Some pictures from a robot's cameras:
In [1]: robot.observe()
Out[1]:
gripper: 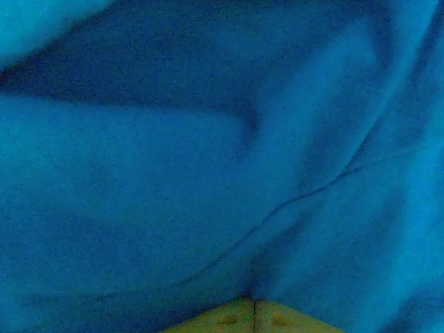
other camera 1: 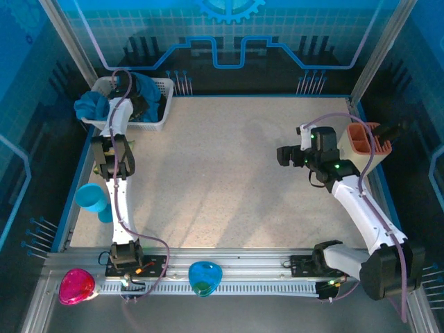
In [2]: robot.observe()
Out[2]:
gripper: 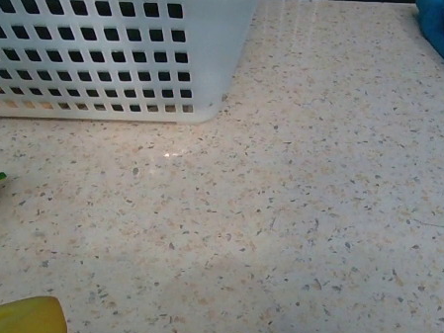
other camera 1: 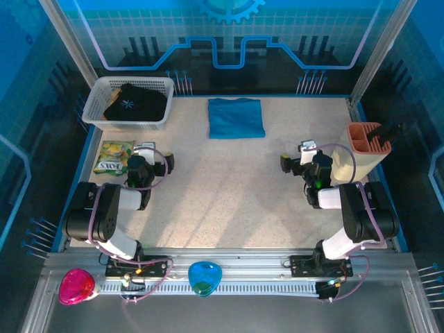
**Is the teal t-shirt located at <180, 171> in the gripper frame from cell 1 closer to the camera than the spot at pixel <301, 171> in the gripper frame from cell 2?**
Yes.

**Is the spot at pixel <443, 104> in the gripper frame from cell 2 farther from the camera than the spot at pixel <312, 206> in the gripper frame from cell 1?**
Yes.

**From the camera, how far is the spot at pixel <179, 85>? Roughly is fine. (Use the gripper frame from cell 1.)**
3 in.

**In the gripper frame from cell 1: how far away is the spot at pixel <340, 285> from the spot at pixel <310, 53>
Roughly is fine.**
2 in.

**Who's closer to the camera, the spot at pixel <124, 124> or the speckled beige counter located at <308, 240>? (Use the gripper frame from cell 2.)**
The speckled beige counter located at <308, 240>.

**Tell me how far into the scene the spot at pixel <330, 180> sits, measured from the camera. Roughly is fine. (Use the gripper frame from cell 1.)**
3 in.

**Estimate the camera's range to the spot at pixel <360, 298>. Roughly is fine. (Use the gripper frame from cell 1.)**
3 in.

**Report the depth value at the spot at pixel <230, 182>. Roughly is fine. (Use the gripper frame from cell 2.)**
9 in.

